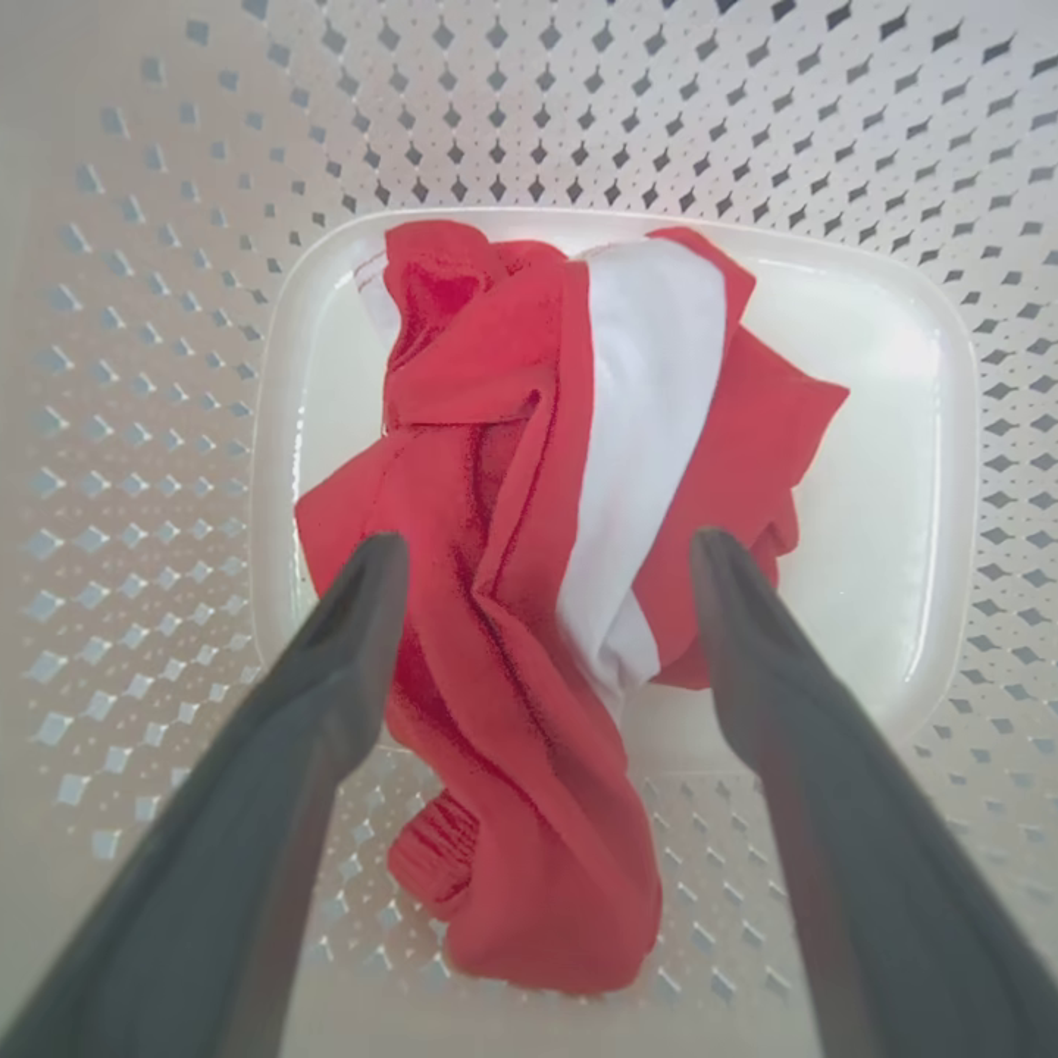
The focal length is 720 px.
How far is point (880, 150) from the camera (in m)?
0.205
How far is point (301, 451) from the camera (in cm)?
25.5
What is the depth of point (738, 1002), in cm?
14.9
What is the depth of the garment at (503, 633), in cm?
17.8
